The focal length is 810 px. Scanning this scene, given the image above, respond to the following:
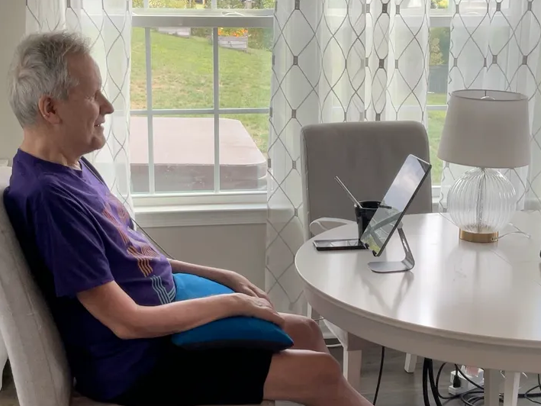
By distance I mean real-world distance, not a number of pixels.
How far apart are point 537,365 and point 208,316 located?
0.71 m

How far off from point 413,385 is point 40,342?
5.63 ft

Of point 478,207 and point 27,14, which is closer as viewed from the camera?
point 478,207

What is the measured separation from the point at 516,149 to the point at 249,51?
1.48 metres

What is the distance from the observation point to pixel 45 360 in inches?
67.6

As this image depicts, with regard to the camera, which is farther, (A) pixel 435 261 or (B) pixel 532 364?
(A) pixel 435 261

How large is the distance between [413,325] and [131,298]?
24.9 inches

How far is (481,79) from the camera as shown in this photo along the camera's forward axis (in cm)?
326

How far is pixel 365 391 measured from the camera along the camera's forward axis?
2984mm

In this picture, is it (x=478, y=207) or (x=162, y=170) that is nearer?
(x=478, y=207)

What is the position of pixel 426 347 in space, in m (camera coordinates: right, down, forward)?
(0.33, 0.30, 1.68)

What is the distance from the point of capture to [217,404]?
5.94 ft

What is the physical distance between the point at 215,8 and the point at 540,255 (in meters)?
1.74

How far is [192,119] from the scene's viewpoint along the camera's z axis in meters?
3.37

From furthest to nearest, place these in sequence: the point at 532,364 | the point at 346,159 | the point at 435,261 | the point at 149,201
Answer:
the point at 149,201
the point at 346,159
the point at 435,261
the point at 532,364

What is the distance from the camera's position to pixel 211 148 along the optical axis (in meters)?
3.41

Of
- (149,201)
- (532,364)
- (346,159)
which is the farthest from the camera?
(149,201)

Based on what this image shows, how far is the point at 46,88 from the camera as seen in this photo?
1.78m

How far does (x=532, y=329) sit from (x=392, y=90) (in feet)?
5.66

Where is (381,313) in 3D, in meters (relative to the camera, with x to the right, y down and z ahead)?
(0.24, 0.24, 1.72)

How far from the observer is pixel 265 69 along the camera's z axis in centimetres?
335

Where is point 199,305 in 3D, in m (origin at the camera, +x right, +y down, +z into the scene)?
(-0.16, 0.23, 1.82)

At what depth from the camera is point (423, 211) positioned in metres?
2.85
